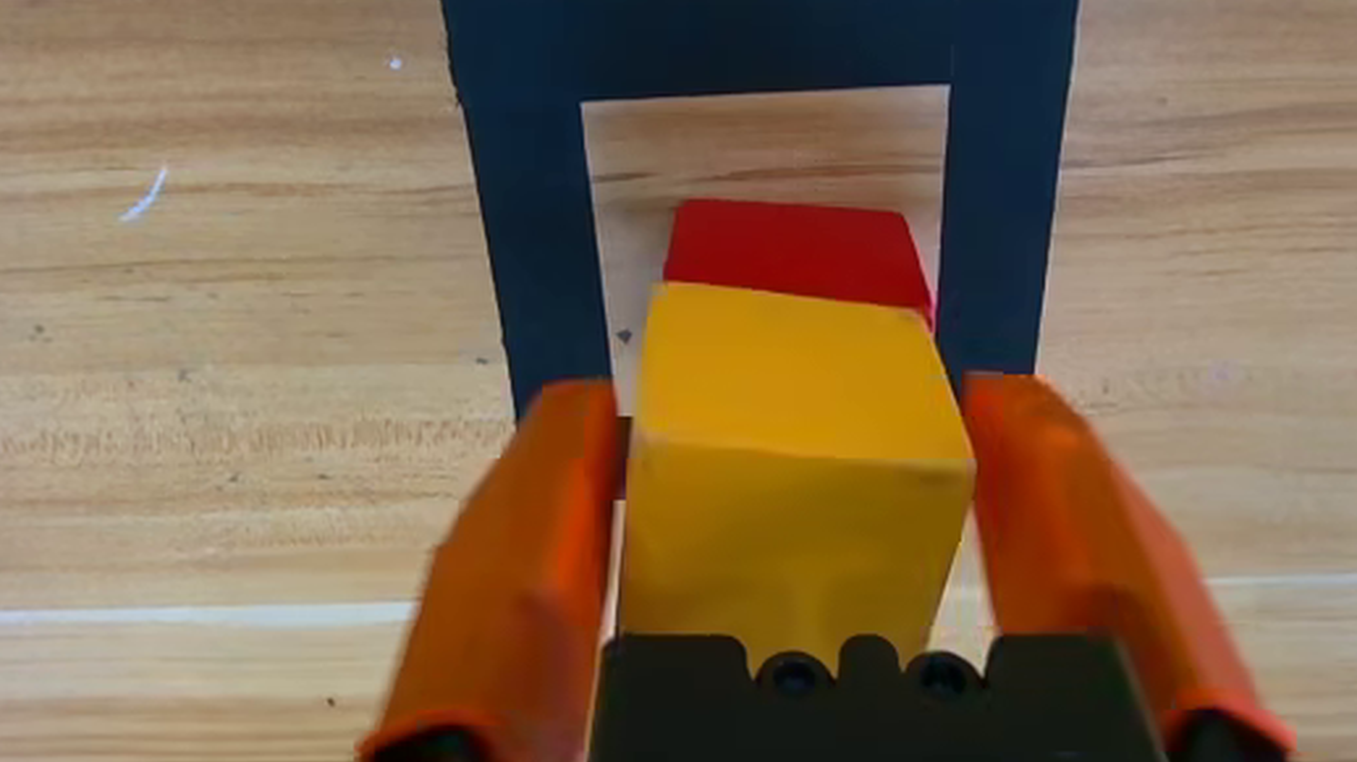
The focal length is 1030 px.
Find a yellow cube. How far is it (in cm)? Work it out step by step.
Position in the image: (800, 456)
Opposite edges: (631, 464), (969, 506)
Span in pixels = √((969 − 631)² + (506 − 464)²) = 341 px
Physical span ≈ 3.8 cm
Depth = focal length × physical span / span in pixels = 1030 × 3.8 / 341 = 11.5 cm
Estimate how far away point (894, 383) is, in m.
0.12
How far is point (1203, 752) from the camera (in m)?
0.09
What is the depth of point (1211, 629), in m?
0.10
